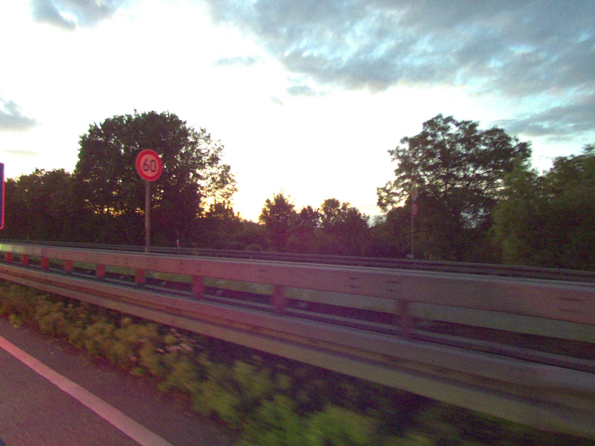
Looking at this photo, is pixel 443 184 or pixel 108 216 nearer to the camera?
pixel 443 184

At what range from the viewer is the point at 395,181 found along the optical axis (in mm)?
32360

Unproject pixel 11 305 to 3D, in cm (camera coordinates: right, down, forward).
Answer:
(-487, 137, 663)

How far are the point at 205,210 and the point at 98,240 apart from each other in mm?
15315

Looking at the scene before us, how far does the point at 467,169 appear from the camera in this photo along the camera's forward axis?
32559mm

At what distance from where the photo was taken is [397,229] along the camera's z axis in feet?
104

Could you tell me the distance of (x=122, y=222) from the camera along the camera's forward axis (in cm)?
3602

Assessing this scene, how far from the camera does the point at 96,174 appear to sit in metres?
34.2

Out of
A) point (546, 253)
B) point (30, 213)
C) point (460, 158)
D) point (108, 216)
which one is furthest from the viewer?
point (30, 213)

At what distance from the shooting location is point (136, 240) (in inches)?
1336

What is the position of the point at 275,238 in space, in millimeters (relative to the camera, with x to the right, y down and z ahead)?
(-2168, 1451, 39058)

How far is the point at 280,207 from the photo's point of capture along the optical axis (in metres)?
38.5

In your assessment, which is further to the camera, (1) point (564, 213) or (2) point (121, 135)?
(2) point (121, 135)

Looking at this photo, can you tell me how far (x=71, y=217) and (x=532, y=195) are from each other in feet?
129

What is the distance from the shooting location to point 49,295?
280 inches

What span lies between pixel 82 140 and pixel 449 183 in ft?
105

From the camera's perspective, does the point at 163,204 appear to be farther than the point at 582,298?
Yes

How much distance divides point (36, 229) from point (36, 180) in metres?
6.25

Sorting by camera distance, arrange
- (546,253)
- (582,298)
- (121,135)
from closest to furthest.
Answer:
(582,298) < (546,253) < (121,135)

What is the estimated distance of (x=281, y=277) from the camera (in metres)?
15.3

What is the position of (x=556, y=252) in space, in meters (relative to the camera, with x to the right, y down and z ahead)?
(9.99, 1.10, 15.69)

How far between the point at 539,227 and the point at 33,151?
23.9 metres

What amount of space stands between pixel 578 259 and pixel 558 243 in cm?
176
